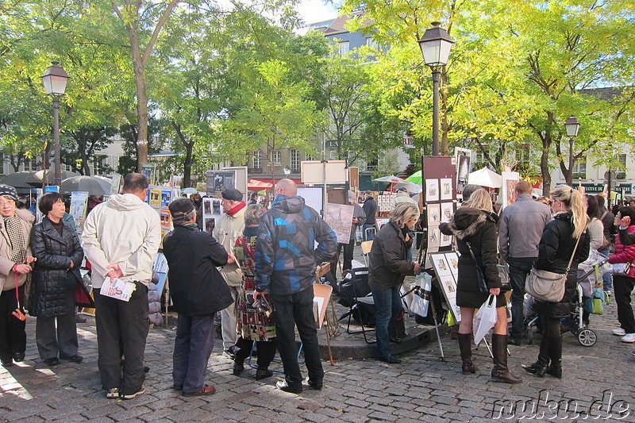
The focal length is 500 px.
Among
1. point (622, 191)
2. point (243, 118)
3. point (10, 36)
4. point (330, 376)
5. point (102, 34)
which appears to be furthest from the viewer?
point (622, 191)

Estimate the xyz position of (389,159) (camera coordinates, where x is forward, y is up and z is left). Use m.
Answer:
(43.09, 4.52, -6.20)

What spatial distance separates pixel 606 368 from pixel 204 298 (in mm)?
4355

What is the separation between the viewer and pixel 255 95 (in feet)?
88.1

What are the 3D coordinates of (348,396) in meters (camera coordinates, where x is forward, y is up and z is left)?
(4.60, -1.70, -0.29)

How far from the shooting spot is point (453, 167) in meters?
7.51

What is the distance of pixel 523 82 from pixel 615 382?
64.6 feet

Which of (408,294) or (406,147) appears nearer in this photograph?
(408,294)

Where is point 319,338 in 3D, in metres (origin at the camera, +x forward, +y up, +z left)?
(6.34, -1.61, -0.03)

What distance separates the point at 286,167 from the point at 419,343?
43418mm

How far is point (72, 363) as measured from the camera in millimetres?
5488

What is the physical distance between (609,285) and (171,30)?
426 inches

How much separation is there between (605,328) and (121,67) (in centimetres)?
1227

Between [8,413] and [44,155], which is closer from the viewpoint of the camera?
[8,413]

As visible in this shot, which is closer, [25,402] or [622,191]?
[25,402]

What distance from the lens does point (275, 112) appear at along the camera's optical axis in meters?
27.2

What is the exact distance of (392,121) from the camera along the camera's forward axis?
34406 millimetres

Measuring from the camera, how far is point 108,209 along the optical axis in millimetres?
4449

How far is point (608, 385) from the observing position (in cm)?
488

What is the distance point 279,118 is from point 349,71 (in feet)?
32.5

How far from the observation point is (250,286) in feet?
16.3

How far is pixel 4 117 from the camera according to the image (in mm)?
21297

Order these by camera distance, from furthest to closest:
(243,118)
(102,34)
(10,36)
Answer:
(243,118) > (10,36) > (102,34)
